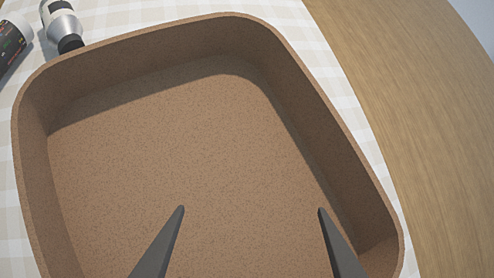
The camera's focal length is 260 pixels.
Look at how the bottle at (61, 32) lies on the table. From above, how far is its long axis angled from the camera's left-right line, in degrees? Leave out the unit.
49
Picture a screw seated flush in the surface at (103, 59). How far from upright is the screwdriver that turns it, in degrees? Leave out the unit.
90
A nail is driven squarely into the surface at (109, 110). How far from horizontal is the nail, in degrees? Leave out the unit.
90
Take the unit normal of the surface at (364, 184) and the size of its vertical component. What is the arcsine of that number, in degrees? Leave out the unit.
0
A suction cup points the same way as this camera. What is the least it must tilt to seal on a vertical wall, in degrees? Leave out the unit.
62
